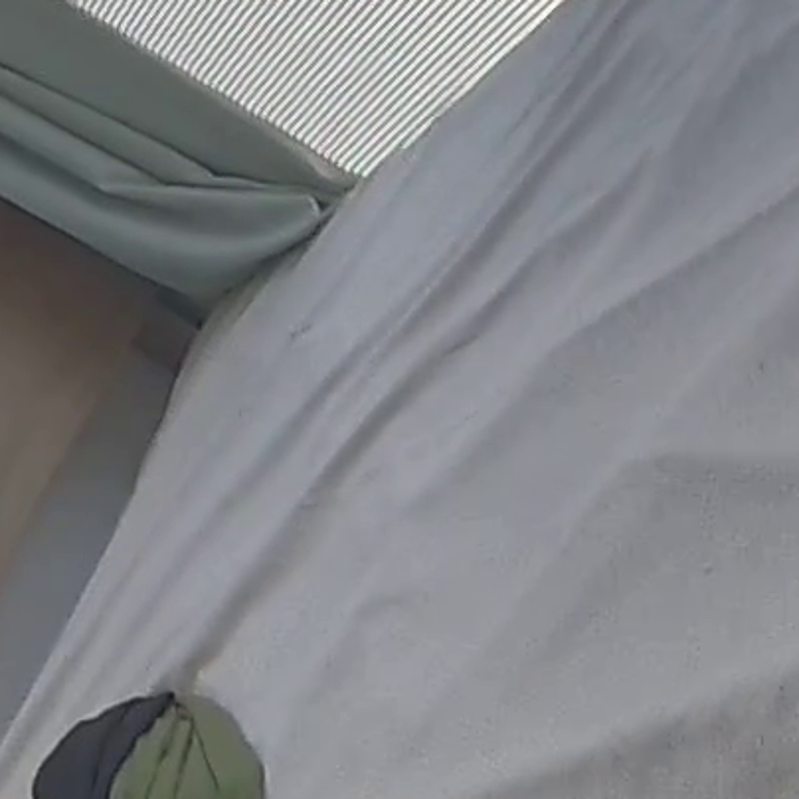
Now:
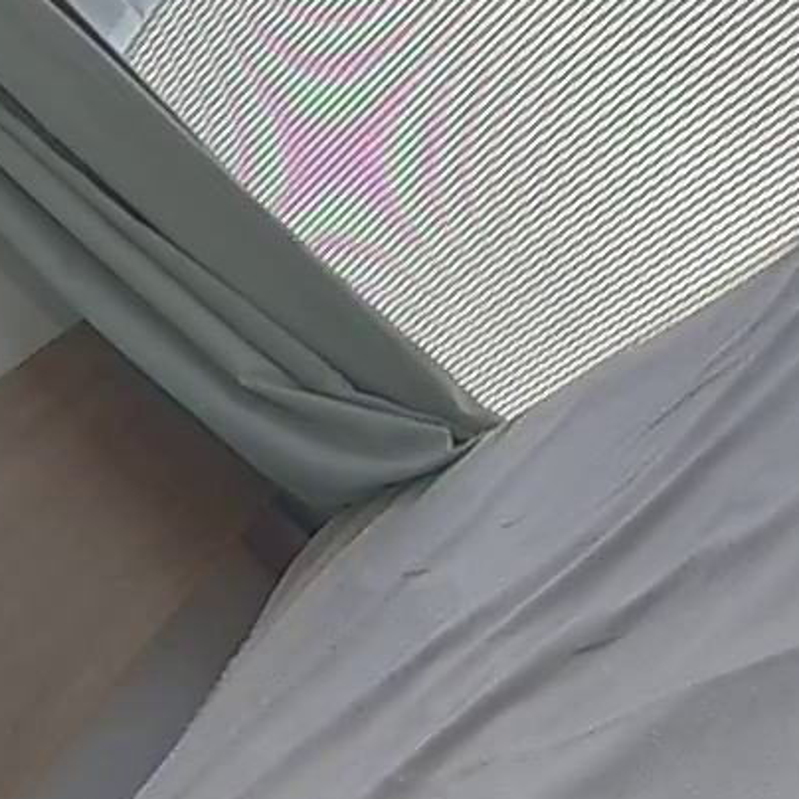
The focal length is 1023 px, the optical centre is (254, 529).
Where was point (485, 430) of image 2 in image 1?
[347, 189]
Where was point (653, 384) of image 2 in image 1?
[498, 111]
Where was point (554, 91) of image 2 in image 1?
out of view
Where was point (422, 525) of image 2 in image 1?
[301, 287]
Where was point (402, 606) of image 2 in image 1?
[295, 363]
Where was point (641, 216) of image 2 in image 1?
out of view
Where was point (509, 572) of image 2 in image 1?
[386, 306]
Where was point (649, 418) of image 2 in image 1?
[497, 141]
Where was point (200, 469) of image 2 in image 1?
[85, 286]
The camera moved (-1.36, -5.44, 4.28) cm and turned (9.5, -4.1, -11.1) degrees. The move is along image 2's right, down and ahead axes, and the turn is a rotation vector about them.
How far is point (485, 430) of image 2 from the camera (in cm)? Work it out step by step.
Same point in image 1: (347, 189)
Lens distortion: too large to triangulate
Estimated depth: about 134.6 cm
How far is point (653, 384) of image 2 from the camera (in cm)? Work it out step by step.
Same point in image 1: (498, 111)
Lens distortion: too large to triangulate
Estimated depth: about 97.9 cm
